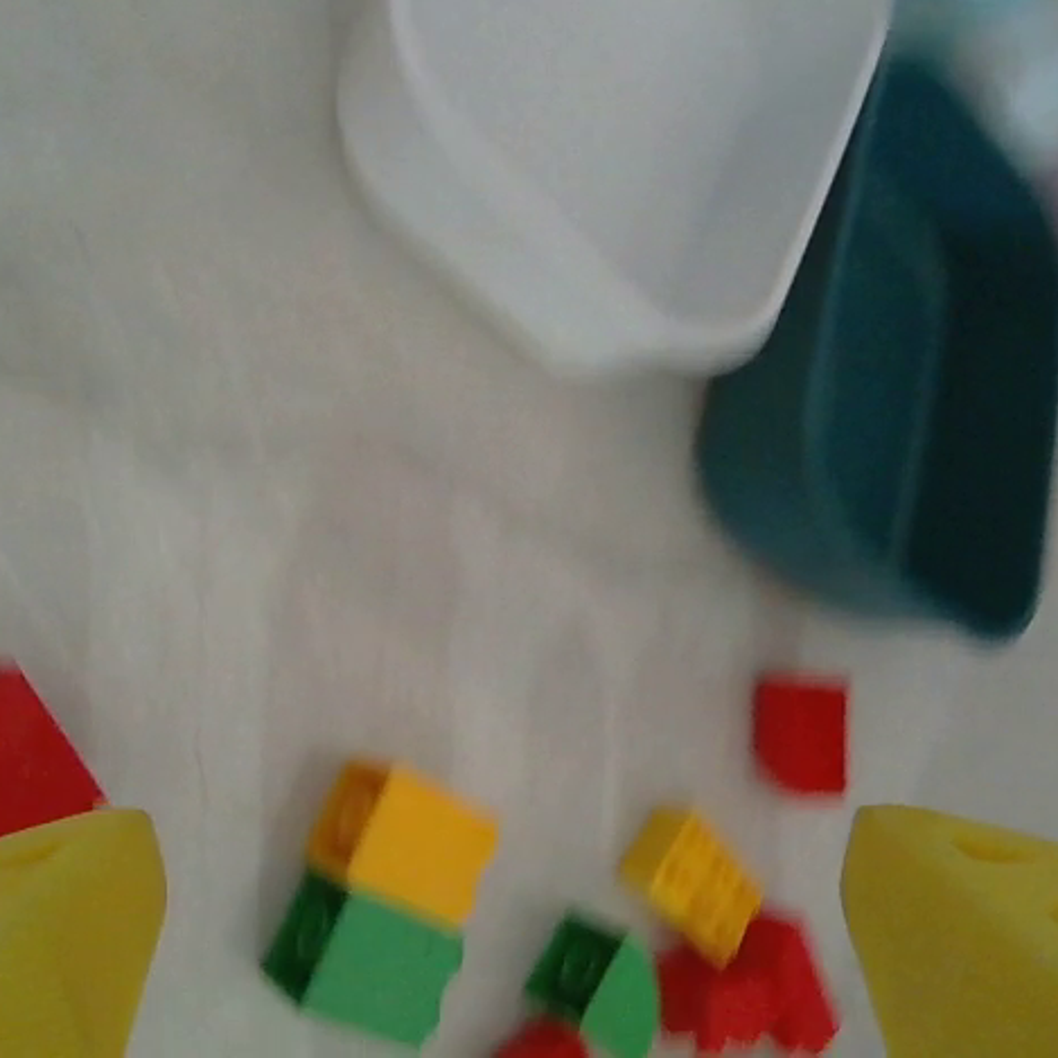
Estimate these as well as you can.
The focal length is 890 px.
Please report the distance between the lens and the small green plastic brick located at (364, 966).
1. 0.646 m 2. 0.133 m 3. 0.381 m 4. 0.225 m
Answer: 4. 0.225 m
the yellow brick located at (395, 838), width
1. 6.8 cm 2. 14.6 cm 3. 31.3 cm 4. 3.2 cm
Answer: 4. 3.2 cm
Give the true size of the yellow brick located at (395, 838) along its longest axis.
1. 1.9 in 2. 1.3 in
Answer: 1. 1.9 in
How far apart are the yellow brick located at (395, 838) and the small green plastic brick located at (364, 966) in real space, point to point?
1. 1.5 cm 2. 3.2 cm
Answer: 2. 3.2 cm
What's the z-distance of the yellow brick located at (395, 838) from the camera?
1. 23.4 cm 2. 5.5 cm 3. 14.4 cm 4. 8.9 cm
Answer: 1. 23.4 cm
